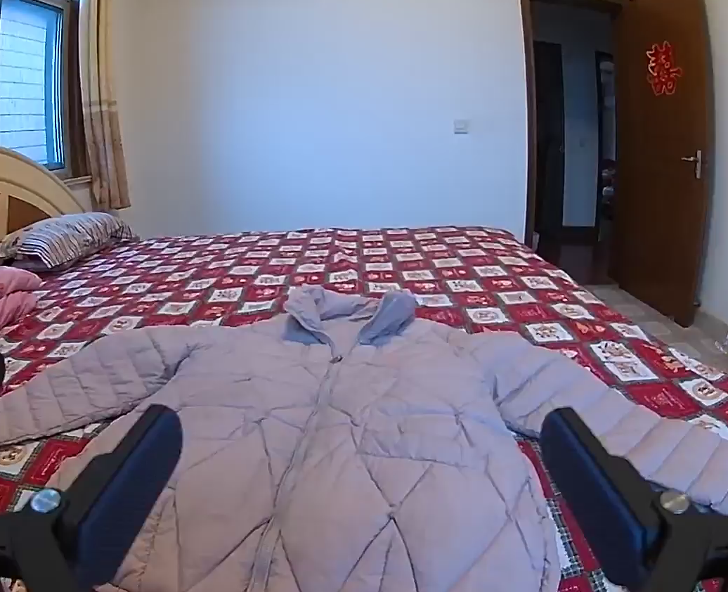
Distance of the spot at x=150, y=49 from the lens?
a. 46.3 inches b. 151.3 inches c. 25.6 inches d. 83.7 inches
d
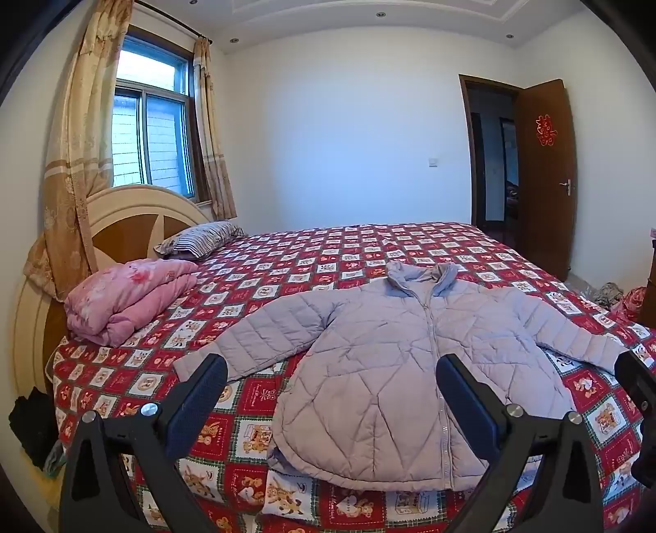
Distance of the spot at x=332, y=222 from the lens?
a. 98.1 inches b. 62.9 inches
a
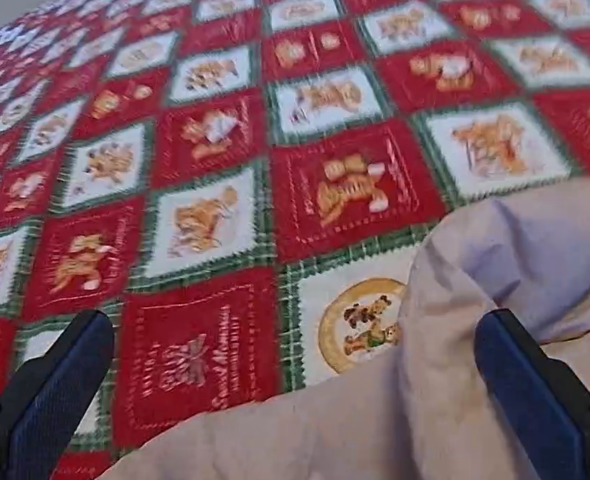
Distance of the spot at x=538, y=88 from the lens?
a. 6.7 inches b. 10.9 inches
b
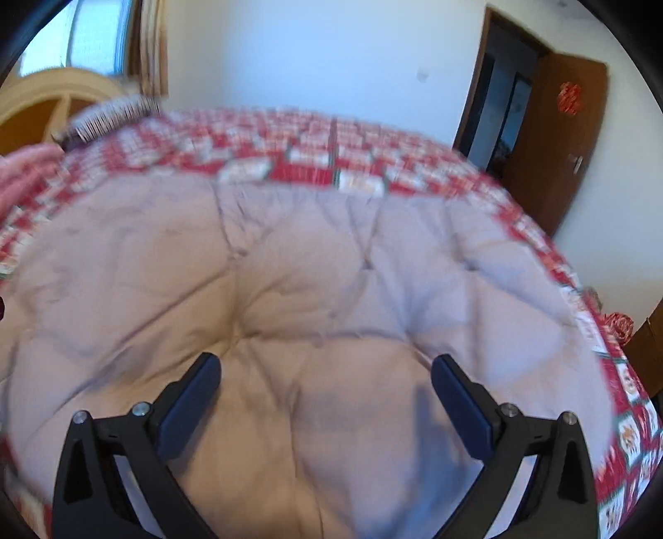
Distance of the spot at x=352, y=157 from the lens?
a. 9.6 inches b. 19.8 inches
b
